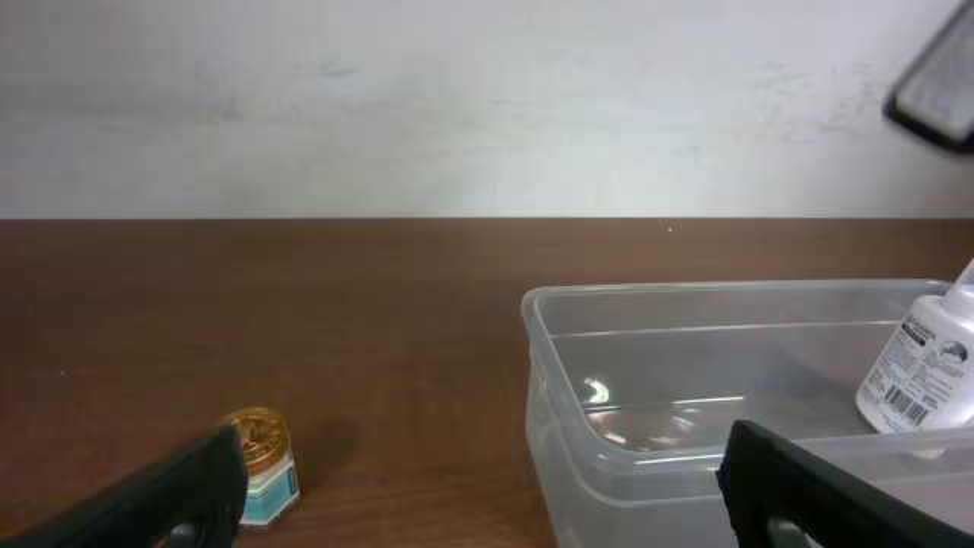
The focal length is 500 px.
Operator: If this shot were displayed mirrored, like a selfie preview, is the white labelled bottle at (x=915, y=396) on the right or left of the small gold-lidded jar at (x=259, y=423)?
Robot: left
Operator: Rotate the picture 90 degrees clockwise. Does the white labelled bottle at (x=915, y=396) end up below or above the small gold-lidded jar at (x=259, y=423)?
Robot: below
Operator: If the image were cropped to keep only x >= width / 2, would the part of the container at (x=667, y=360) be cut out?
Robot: no
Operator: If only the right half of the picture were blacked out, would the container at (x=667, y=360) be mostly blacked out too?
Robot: yes
